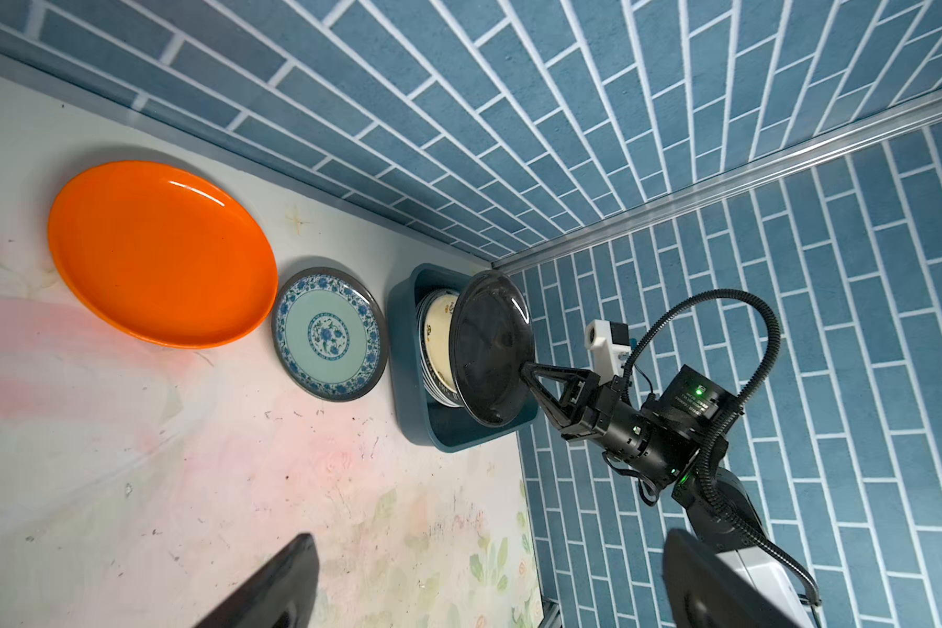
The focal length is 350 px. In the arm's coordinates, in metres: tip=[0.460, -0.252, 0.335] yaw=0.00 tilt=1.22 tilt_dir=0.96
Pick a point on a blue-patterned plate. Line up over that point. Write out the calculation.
Blue-patterned plate: pixel (329, 328)
Where the gripper would land: (107, 526)
Error right in the image ≈ 0.132 m
Error up in the image ≈ 0.195 m
Image right, in the arm's axes = (cos(yaw), sin(yaw)) = (cos(0.00), sin(0.00)) = (1.000, 0.000)
Image up, in the arm's axes = (-sin(yaw), cos(yaw)) = (0.000, 1.000)
Move = error right * image right + error up * image up = 0.132 * (1.000, 0.000) + 0.195 * (0.000, 1.000) = (0.132, 0.195) m
New position = tip + move = (0.460, -0.252) + (0.132, 0.195) = (0.592, -0.057) m
Distance to move = sqrt(0.132^2 + 0.195^2) = 0.235 m
Lined up already (within 0.02 m)? 0.235 >= 0.02, so no
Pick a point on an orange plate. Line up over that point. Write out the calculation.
Orange plate: pixel (162, 251)
Where the gripper would land: (107, 526)
Error right in the image ≈ -0.029 m (measured parallel to the ground, though from here the point appears right of the landing spot)
Error up in the image ≈ 0.199 m
Image right, in the arm's axes = (cos(yaw), sin(yaw)) = (cos(0.00), sin(0.00)) = (1.000, 0.000)
Image up, in the arm's axes = (-sin(yaw), cos(yaw)) = (0.000, 1.000)
Move = error right * image right + error up * image up = -0.029 * (1.000, 0.000) + 0.199 * (0.000, 1.000) = (-0.029, 0.199) m
New position = tip + move = (0.460, -0.252) + (-0.029, 0.199) = (0.431, -0.053) m
Distance to move = sqrt((-0.029)^2 + 0.199^2) = 0.201 m
Lined up already (within 0.02 m)? 0.201 >= 0.02, so no
